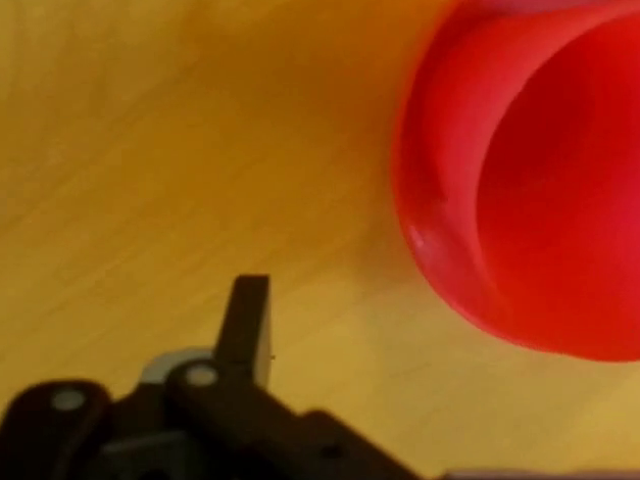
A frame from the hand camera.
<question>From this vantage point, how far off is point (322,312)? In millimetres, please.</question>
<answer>250 mm</answer>
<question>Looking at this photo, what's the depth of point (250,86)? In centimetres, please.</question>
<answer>22.0 cm</answer>
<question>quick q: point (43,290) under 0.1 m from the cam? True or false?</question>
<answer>false</answer>
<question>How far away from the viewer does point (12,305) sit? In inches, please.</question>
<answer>9.3 in</answer>
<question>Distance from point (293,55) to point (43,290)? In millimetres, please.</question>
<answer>107 mm</answer>
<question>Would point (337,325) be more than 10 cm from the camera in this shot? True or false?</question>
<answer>true</answer>
